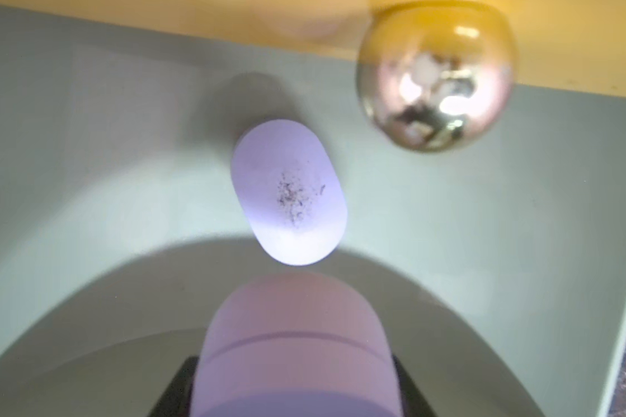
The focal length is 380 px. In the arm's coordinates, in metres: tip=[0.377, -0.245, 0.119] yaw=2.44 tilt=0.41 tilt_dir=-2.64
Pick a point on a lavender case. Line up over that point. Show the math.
Lavender case: at (292, 379)
Where the gripper would land: (291, 374)
Error right in the image: about -0.003 m
Error up in the image: about 0.018 m
Image right, in the arm's axes = (cos(yaw), sin(yaw)) = (cos(2.44), sin(2.44)) = (-0.764, 0.645)
Image up, in the arm's axes = (-sin(yaw), cos(yaw)) = (-0.645, -0.764)
Move = error right * image right + error up * image up = -0.003 * (-0.764, 0.645) + 0.018 * (-0.645, -0.764) = (-0.009, -0.016) m
Goal = tip + move = (0.377, -0.245) + (-0.009, -0.016) = (0.368, -0.261) m
Length of the move = sqrt((-0.009)^2 + (-0.016)^2) = 0.018 m
Lined up to begin with (within 0.02 m)? 0.018 < 0.02, so yes
